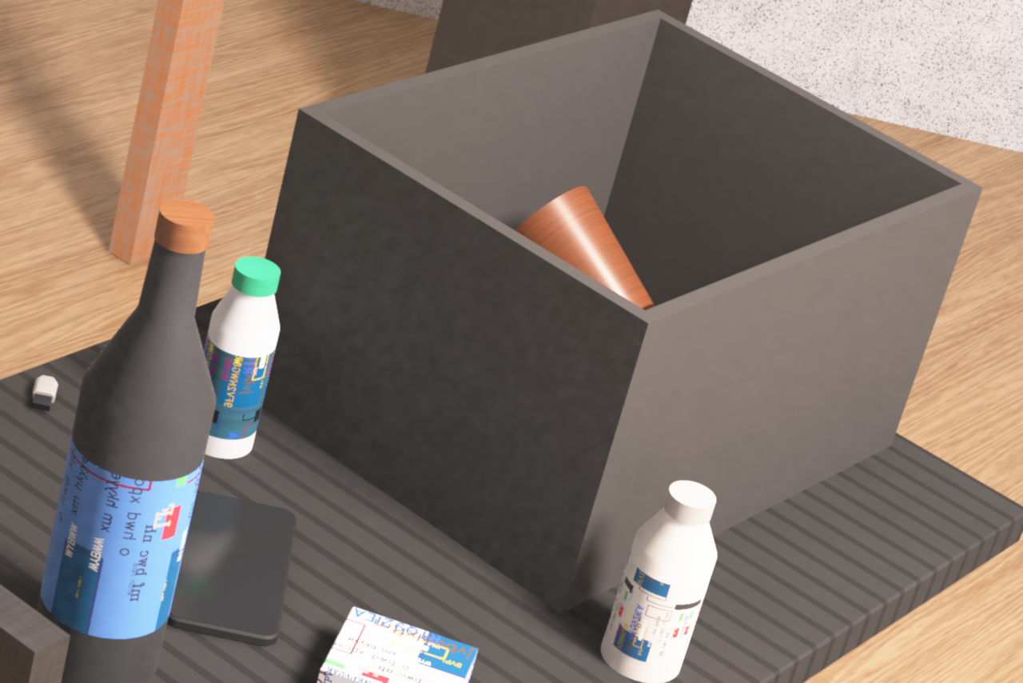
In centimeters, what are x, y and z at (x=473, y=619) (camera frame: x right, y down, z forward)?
(-2.4, 17.6, 189.1)

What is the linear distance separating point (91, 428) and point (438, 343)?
1.090ft

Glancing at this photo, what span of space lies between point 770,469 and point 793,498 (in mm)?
58

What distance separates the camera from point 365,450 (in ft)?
6.55

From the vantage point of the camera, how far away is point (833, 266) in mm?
1981

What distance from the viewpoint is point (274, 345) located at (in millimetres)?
1958

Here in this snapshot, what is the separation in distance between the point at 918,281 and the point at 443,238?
38.7 cm

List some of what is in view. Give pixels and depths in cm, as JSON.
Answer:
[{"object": "bottle", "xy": [662, 587], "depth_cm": 184.2}]

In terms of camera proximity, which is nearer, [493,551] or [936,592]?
[493,551]

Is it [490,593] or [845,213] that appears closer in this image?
[490,593]

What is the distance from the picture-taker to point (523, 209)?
7.285 ft

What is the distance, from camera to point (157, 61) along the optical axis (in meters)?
3.58

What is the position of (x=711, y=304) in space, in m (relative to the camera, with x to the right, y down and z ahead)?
(0.126, -0.023, 1.869)

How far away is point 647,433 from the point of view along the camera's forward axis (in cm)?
188.9

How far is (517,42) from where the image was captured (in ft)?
12.50

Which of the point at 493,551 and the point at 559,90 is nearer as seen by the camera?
the point at 493,551

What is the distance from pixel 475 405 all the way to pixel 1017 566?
1800mm

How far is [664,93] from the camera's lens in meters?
2.25
